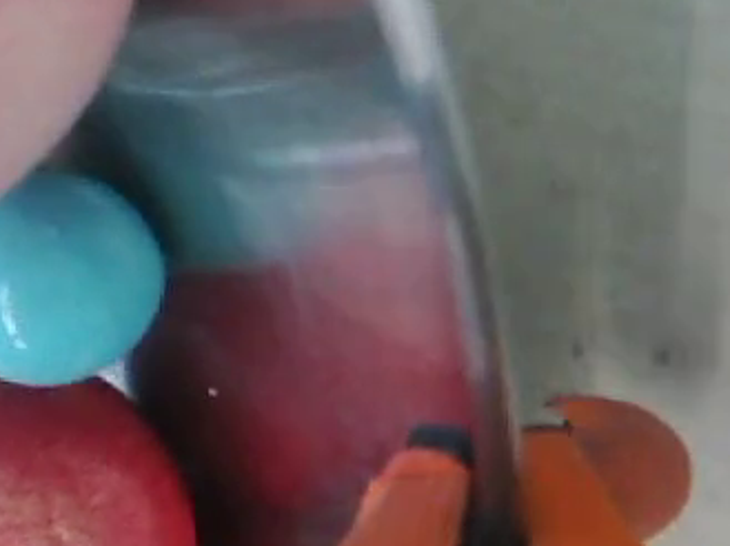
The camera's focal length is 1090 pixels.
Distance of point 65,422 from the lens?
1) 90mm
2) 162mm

2

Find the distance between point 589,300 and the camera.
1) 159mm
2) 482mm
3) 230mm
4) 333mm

1

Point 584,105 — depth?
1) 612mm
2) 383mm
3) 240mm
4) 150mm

4

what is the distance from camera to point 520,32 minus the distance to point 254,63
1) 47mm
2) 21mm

2

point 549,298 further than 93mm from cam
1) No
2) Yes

2

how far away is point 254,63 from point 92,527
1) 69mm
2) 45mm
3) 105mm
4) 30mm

1

